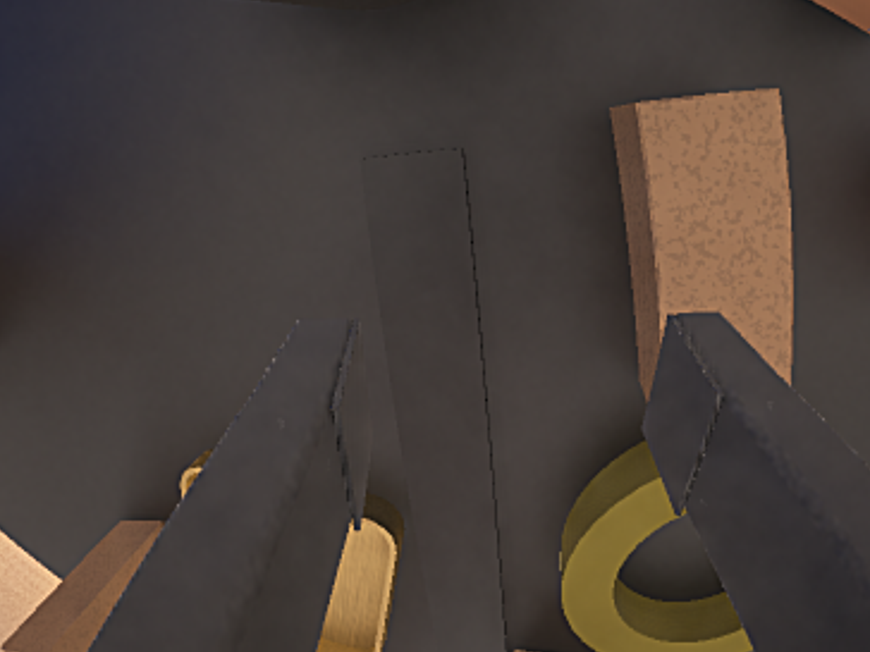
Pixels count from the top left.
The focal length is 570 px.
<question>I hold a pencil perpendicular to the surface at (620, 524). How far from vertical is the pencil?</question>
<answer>0 degrees</answer>
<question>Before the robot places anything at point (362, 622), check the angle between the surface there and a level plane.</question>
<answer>0 degrees</answer>
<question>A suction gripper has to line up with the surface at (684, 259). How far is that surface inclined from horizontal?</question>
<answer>0 degrees</answer>
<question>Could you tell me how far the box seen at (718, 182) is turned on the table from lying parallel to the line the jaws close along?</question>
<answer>80 degrees</answer>
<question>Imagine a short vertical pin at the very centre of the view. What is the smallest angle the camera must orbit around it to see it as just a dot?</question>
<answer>23 degrees</answer>
